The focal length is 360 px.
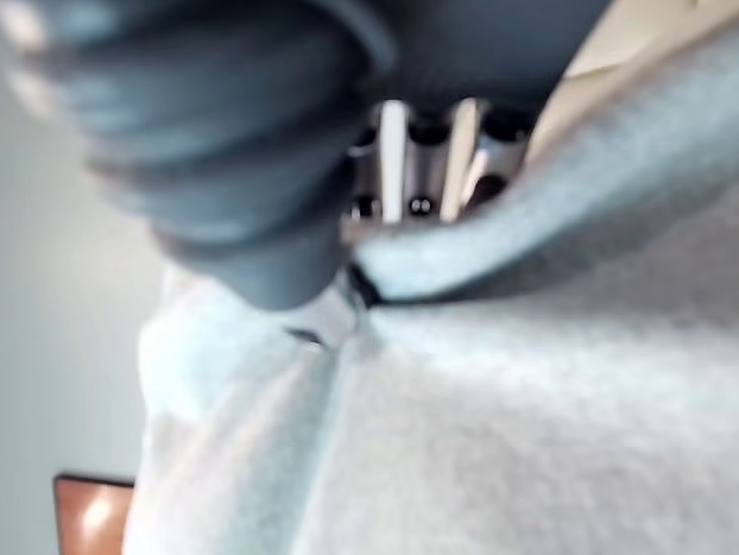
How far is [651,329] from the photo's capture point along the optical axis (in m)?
0.071

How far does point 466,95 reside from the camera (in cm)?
7.1

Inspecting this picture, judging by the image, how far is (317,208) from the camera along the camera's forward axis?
0.063 metres

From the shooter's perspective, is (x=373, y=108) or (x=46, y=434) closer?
(x=373, y=108)

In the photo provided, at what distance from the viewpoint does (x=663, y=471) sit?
6.0 cm

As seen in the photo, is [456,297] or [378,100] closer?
[378,100]

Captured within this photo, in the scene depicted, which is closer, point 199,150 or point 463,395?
point 199,150

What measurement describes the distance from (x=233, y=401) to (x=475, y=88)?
0.108 meters

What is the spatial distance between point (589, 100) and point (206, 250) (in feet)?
0.259

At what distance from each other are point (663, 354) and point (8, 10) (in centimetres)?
10.9

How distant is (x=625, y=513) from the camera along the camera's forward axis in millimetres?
60

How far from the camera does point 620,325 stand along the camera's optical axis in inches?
2.89

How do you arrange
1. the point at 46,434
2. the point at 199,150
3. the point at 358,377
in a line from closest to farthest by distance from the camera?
the point at 199,150 < the point at 358,377 < the point at 46,434

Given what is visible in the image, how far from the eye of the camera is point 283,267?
0.212 ft

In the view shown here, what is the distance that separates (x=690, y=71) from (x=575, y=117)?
2.0 centimetres

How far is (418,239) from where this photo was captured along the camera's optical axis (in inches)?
3.33

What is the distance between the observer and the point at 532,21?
55 millimetres

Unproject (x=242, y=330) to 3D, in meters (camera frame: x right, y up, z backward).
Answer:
(-0.038, -0.016, -0.104)

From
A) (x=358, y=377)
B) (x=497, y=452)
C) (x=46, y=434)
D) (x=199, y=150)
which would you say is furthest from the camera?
(x=46, y=434)

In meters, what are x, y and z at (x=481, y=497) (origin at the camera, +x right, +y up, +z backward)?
(0.022, -0.043, -0.068)

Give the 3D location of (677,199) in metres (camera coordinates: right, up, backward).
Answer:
(0.066, 0.017, -0.077)

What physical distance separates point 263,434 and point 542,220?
89 millimetres

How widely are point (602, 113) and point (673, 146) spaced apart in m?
0.016
